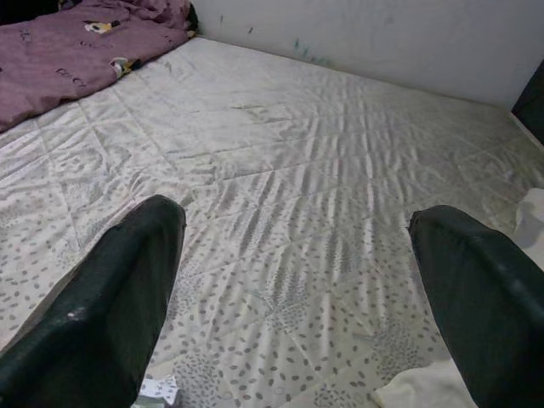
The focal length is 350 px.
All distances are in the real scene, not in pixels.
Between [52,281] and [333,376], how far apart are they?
0.373 meters

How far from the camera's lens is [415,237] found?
0.339 feet

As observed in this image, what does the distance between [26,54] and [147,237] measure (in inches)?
43.98

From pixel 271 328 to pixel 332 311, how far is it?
0.093 metres

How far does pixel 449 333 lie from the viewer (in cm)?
8.4

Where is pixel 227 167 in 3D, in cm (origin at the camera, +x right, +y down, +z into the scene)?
(-8.8, -7.1, 70.4)

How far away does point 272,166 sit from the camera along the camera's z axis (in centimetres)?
73.3

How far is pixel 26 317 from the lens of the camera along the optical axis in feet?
1.332

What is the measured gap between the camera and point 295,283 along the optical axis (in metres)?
0.504

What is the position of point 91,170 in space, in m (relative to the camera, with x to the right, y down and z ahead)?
(-0.328, -0.058, 0.633)

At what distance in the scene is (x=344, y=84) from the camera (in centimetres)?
120.8

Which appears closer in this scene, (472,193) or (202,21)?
(472,193)

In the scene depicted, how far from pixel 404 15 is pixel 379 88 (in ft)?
0.845

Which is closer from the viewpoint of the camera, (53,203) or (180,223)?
(180,223)

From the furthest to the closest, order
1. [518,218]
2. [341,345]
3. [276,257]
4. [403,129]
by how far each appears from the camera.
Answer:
[403,129]
[518,218]
[276,257]
[341,345]

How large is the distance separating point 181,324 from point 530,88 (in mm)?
1369

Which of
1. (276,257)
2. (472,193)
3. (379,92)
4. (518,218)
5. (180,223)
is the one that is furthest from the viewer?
(379,92)

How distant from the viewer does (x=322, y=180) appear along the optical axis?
723mm

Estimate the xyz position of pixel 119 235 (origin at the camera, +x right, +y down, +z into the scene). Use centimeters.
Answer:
(-3.1, 0.7, 7.2)

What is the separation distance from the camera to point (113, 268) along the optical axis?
63 mm

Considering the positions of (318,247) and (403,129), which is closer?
(318,247)

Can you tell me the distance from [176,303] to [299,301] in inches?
6.53

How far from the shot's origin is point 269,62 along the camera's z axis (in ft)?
4.130
